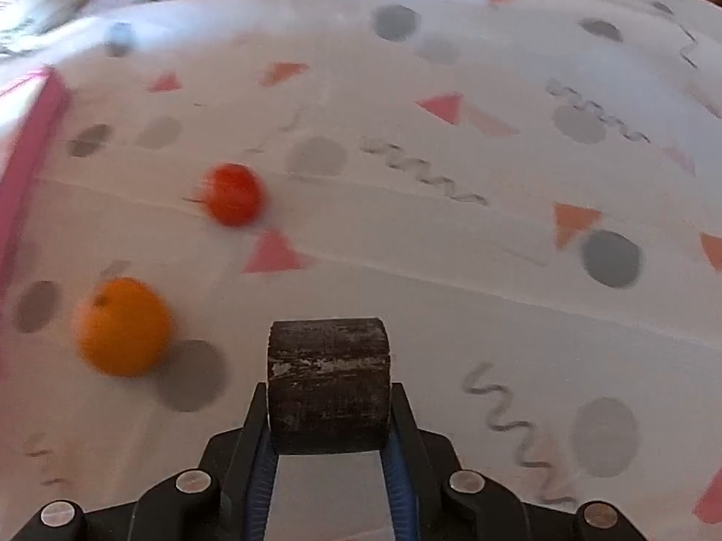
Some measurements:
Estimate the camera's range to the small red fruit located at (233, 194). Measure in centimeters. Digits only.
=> 19.7
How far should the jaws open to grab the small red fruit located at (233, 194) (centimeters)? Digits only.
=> 3.0
